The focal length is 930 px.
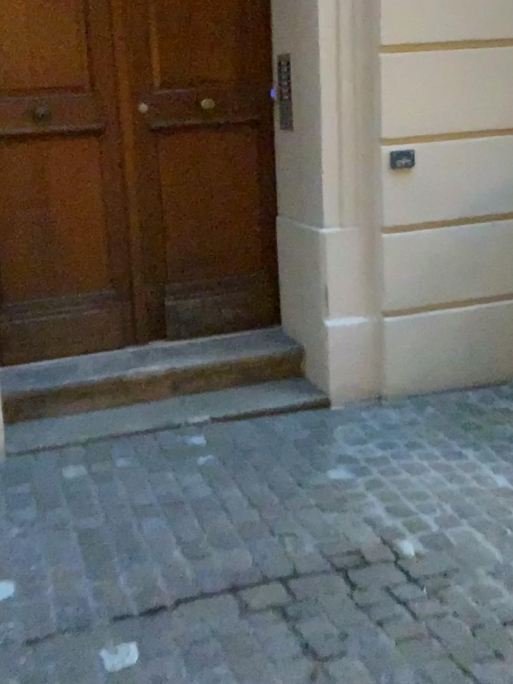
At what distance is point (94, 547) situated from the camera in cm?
293

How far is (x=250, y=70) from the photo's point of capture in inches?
164

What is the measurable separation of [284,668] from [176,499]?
40.5 inches

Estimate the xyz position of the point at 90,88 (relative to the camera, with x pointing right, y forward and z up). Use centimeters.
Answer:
(-72, 394, 110)

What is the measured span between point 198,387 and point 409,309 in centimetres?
100

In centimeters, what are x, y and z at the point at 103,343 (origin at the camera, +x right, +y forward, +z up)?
(-70, 423, -1)

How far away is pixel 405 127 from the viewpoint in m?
3.84

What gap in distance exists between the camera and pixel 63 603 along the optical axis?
264 cm

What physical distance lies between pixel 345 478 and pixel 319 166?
132cm

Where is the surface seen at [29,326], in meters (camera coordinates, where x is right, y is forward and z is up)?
(-1.00, 4.08, 0.07)

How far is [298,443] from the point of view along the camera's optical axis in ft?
12.2

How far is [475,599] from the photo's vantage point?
8.49ft

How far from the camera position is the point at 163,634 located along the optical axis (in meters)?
2.48

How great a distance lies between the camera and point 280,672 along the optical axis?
228cm

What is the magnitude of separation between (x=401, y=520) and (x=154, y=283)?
1.73 m

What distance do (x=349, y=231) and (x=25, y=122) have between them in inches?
57.4

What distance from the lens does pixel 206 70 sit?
4.11 meters

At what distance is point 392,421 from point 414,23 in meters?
1.65
